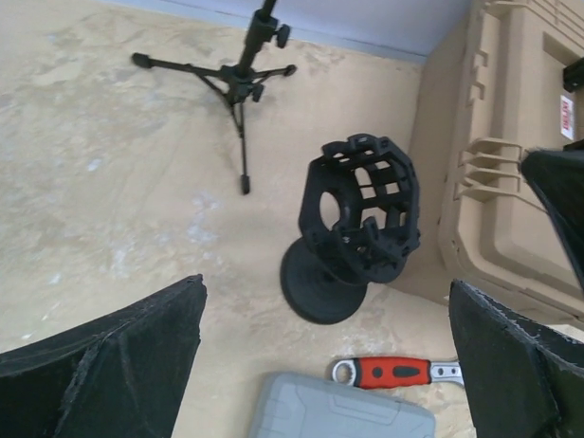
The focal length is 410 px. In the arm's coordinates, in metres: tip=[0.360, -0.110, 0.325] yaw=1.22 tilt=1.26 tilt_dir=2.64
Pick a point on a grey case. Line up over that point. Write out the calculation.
Grey case: at (314, 410)
Spot straight below the gripper: (208, 349)
Gap right in the image ≈ 0.101 m
Gap up in the image ≈ -0.057 m
Image right, in the arm's axes = (cos(yaw), sin(yaw)) = (cos(1.22), sin(1.22)) = (0.344, 0.939)
Image up, in the arm's axes = (-sin(yaw), cos(yaw)) = (-0.939, 0.344)
Move = gap right × image right + gap up × image up = 0.101 × (0.344, 0.939) + (-0.057) × (-0.939, 0.344) = (0.088, 0.075) m
Goal = tip + move = (0.360, -0.110) + (0.088, 0.075) = (0.448, -0.035) m
Length of the move = √(0.088² + 0.075²) = 0.116 m
Lined up before moving (within 0.02 m)? 0.116 ≥ 0.02, so no
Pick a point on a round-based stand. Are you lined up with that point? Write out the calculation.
Round-based stand: at (324, 300)
Spot straight below the gripper: (208, 349)
Gap right in the image ≈ 0.120 m
Gap up in the image ≈ 0.058 m
Image right, in the arm's axes = (cos(yaw), sin(yaw)) = (cos(1.22), sin(1.22)) = (0.344, 0.939)
Image up, in the arm's axes = (-sin(yaw), cos(yaw)) = (-0.939, 0.344)
Move = gap right × image right + gap up × image up = 0.120 × (0.344, 0.939) + 0.058 × (-0.939, 0.344) = (-0.013, 0.133) m
Goal = tip + move = (0.360, -0.110) + (-0.013, 0.133) = (0.347, 0.023) m
Length of the move = √((-0.013)² + 0.133²) = 0.134 m
Lined up (within 0.02 m)? 0.134 ≥ 0.02, so no
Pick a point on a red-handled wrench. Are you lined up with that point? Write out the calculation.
Red-handled wrench: at (377, 373)
Spot straight below the gripper: (208, 349)
Gap right in the image ≈ 0.195 m
Gap up in the image ≈ -0.020 m
Image right, in the arm's axes = (cos(yaw), sin(yaw)) = (cos(1.22), sin(1.22)) = (0.344, 0.939)
Image up, in the arm's axes = (-sin(yaw), cos(yaw)) = (-0.939, 0.344)
Move = gap right × image right + gap up × image up = 0.195 × (0.344, 0.939) + (-0.020) × (-0.939, 0.344) = (0.086, 0.176) m
Goal = tip + move = (0.360, -0.110) + (0.086, 0.176) = (0.446, 0.066) m
Length of the move = √(0.086² + 0.176²) = 0.196 m
Lined up (within 0.02 m)? 0.196 ≥ 0.02, so no
